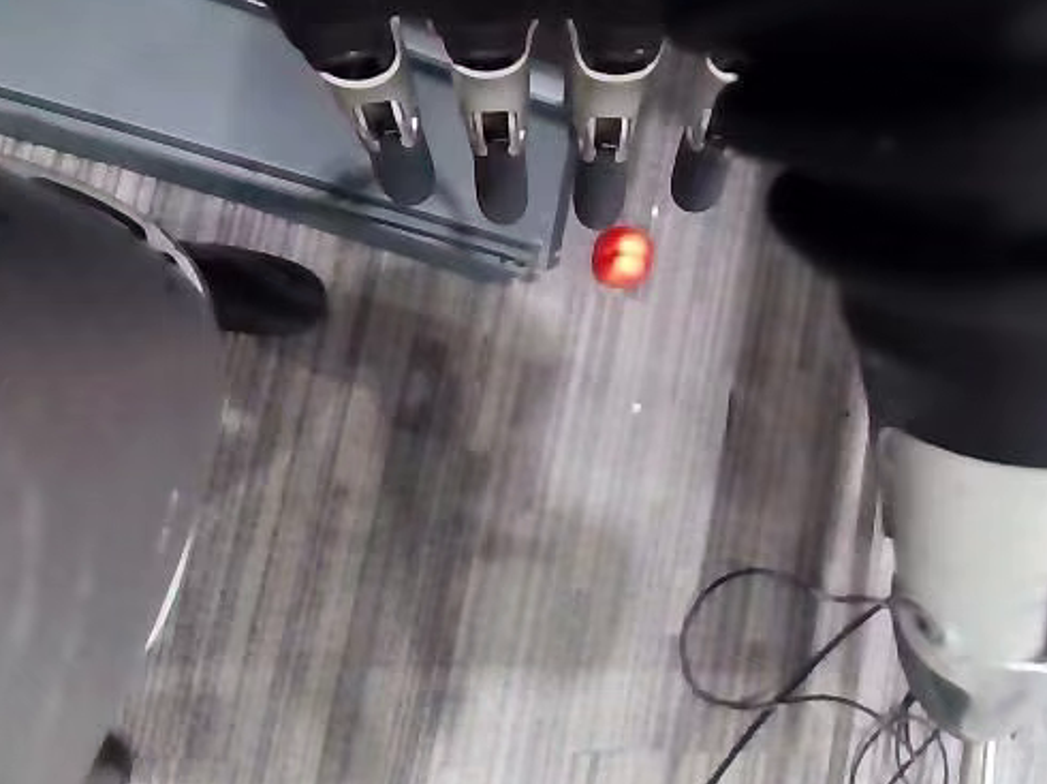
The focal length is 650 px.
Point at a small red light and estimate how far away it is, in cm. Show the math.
Location: (616, 257)
Opposite edges: (617, 289), (628, 224)
Size in the image = √((628 − 617)² + (289 − 224)²) = 66 px
True size ≈ 6.3 cm
Distance = focal length × true size ÷ size in the image = 650 × 6.3 ÷ 66 = 62.0 cm
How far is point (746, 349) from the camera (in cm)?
72.2
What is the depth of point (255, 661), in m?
0.545
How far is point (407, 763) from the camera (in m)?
0.590
